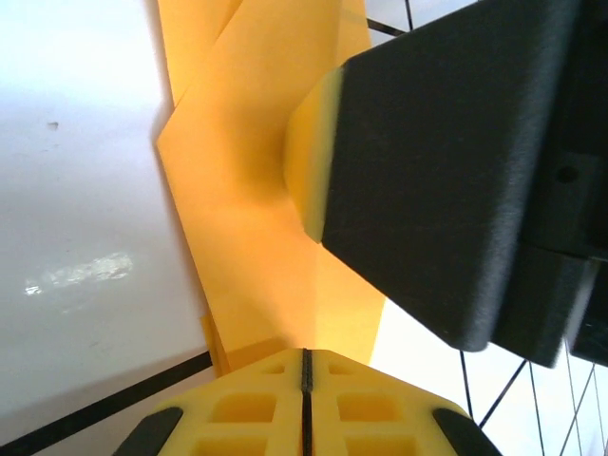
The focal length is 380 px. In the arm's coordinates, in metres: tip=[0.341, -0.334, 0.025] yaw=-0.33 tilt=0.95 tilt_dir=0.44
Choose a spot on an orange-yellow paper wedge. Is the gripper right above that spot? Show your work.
Orange-yellow paper wedge: at (245, 59)
Going straight down, the gripper lands at: (267, 358)
Gap right in the picture ≈ -0.013 m
Gap up in the picture ≈ 0.082 m
Picture right, in the arm's axes = (cos(yaw), sin(yaw)) = (cos(-0.33), sin(-0.33)) = (0.946, -0.324)
Picture up, in the arm's axes = (-sin(yaw), cos(yaw)) = (0.324, 0.946)
Move = gap right · picture right + gap up · picture up = -0.013 · (0.946, -0.324) + 0.082 · (0.324, 0.946) = (0.014, 0.082) m
Target = tip + move = (0.341, -0.334) + (0.014, 0.082) = (0.355, -0.252) m
Length of the move = √(0.014² + 0.082²) = 0.083 m
Lined up (within 0.02 m)? 0.083 ≥ 0.02, so no
